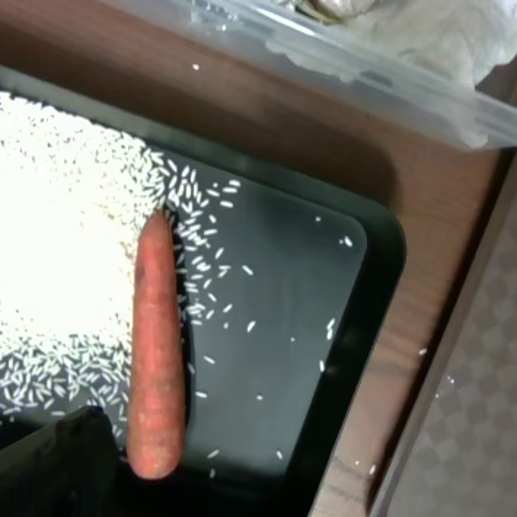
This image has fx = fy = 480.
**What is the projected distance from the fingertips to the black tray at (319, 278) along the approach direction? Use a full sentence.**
Measured along the approach axis, the fingertips are short of the black tray at (319, 278) by 15.4 centimeters.

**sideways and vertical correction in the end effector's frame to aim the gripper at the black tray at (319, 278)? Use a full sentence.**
Aligning the claw with the black tray at (319, 278) in the gripper's frame takes 0.4 centimeters to the left and 4.7 centimeters down.

